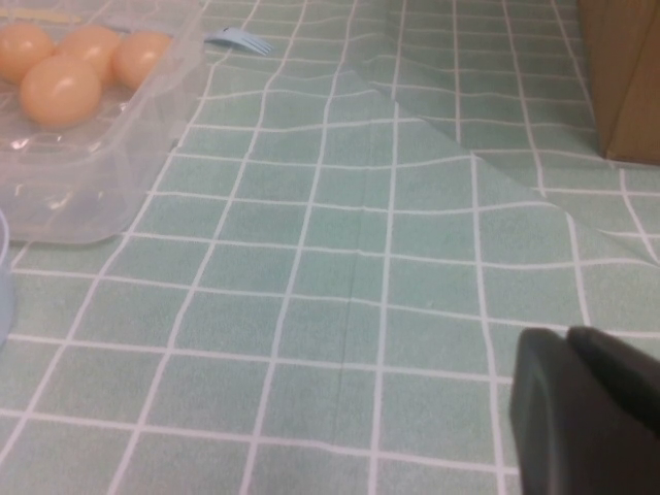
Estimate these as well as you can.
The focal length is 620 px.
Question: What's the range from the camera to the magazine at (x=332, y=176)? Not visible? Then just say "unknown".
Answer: unknown

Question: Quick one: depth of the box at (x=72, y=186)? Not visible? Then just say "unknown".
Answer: 31.2 centimetres.

